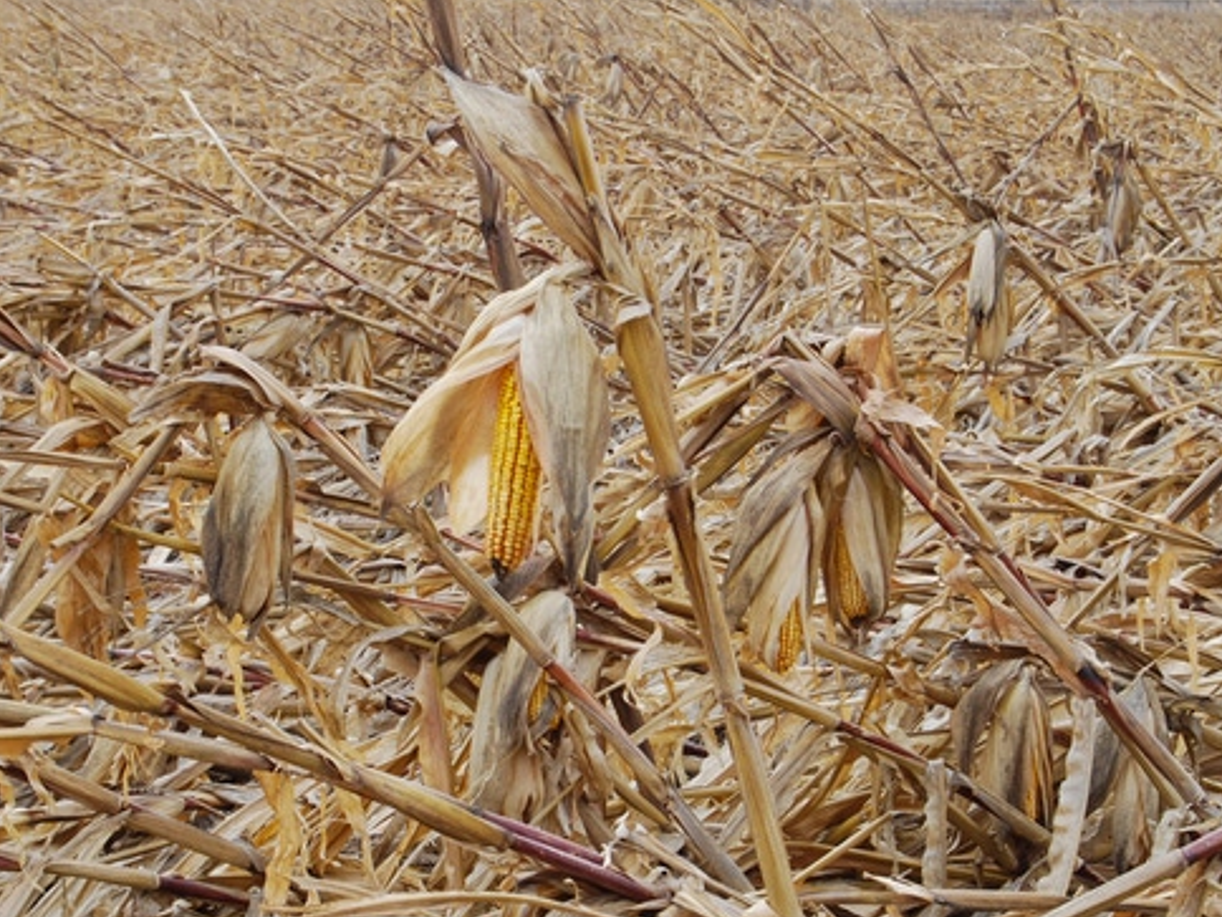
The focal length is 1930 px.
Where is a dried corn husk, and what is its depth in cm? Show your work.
Position in the image: (251, 524)
Edges: (241, 617), (261, 420)
Apparent span = √((261 - 241)² + (617 - 420)²) = 198 px
Physical span ≈ 18.4 cm
Distance = focal length · physical span / apparent span = 1930 · 18.4 / 198 = 179.4 cm
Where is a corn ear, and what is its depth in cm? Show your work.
Position in the image: (566, 420)
Edges: (551, 284), (579, 582)
Apparent span = √((579 - 551)² + (582 - 284)²) = 299 px
Physical span ≈ 23.5 cm
Distance = focal length · physical span / apparent span = 1930 · 23.5 / 299 = 151.7 cm
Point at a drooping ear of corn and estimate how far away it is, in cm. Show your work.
Position in the image: (511, 428)
Edges: (491, 559), (544, 274)
Apparent span = √((544 - 491)² + (559 - 274)²) = 290 px
Physical span ≈ 24.0 cm
Distance = focal length · physical span / apparent span = 1930 · 24.0 / 290 = 159.7 cm
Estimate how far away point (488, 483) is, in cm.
167.6
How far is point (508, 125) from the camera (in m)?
1.535
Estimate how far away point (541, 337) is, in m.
1.516
